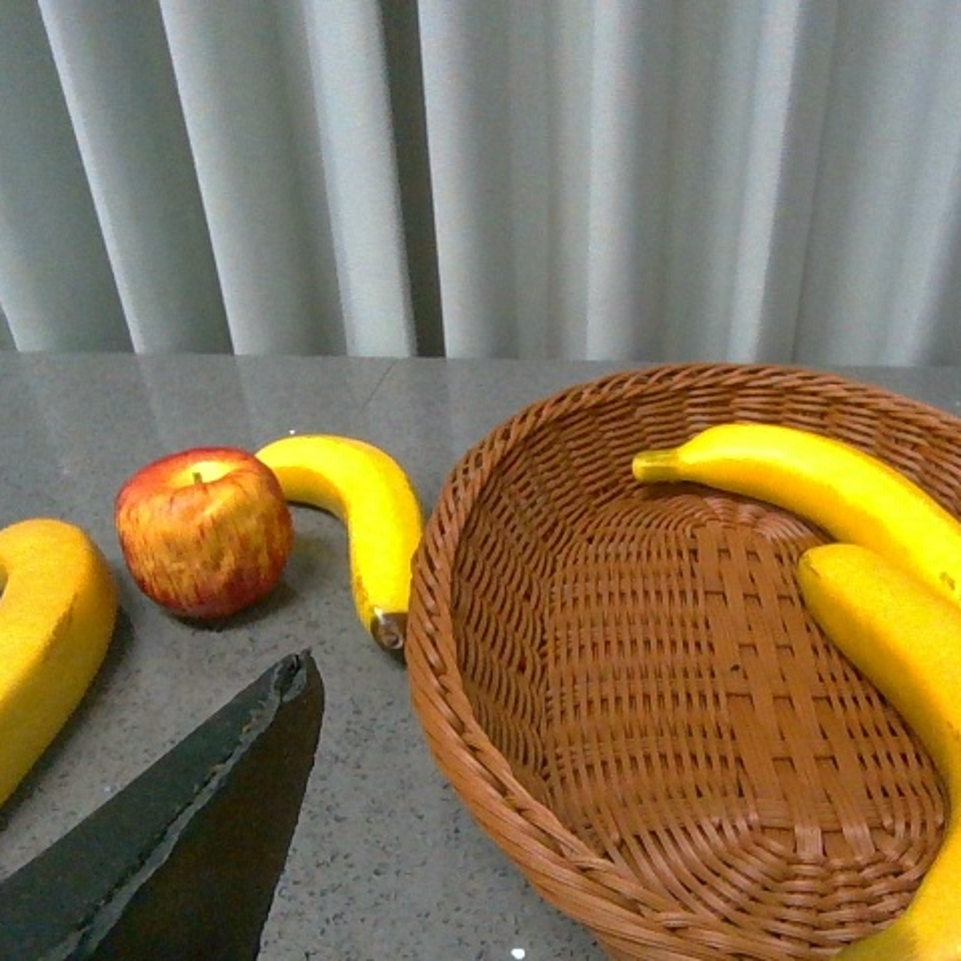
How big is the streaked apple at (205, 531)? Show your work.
Real span: about 7.6 cm
Edge pixels: (186, 452), (226, 615)
Apparent span = sqrt((226 - 186)^2 + (615 - 452)^2) = 168 px
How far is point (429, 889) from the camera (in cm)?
24.3
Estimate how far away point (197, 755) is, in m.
0.078
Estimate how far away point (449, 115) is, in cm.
55.0
